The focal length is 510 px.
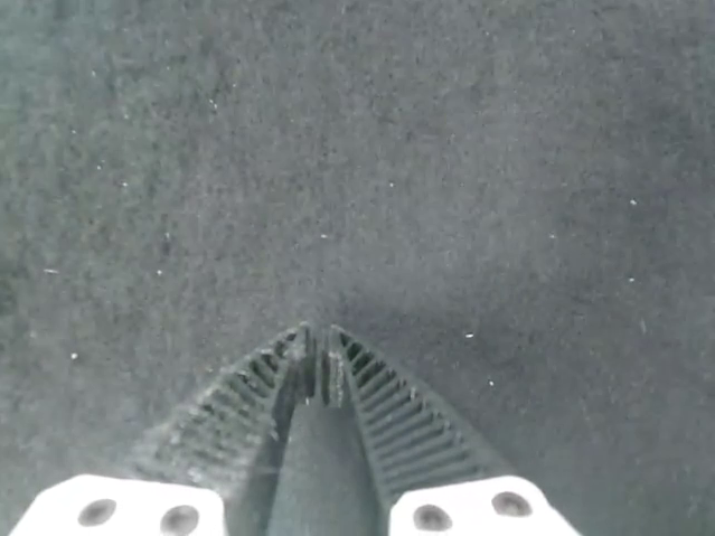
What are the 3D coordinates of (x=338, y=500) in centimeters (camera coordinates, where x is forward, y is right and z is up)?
(13.8, -0.5, -6.3)

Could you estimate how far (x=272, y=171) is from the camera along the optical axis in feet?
0.45

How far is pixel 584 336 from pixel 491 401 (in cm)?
3.0

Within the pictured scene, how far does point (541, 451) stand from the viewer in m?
0.14

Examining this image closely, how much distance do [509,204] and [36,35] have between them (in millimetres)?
136

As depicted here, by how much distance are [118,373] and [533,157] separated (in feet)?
0.41

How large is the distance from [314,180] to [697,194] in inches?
4.15

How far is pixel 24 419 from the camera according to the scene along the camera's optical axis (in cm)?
13.1

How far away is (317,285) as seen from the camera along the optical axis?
5.35 inches

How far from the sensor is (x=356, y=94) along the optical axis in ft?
0.45

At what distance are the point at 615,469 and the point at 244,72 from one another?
14.5 cm

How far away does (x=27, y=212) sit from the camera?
134 mm

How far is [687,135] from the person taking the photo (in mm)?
144

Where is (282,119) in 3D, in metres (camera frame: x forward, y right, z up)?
(0.137, -0.020, 0.040)

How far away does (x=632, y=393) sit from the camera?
5.39 inches

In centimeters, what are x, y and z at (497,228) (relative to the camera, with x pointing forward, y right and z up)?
(13.8, 3.8, 1.1)

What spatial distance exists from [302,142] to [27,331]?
3.46 inches

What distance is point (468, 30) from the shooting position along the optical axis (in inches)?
5.50
